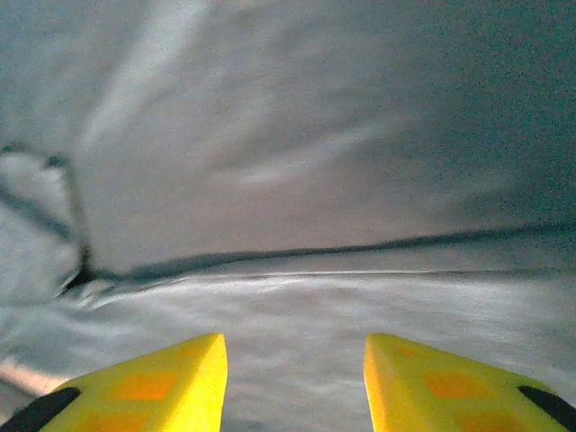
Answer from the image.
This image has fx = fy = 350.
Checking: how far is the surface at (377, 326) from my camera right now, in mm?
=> Around 151 millimetres.
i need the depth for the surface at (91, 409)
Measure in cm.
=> It's about 5.8 centimetres away.
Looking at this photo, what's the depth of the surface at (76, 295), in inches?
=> Around 11.5 inches.
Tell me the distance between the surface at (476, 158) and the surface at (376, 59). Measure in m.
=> ~0.048 metres
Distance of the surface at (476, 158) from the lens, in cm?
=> I'd estimate 11.4 centimetres.
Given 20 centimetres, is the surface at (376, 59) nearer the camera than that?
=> yes
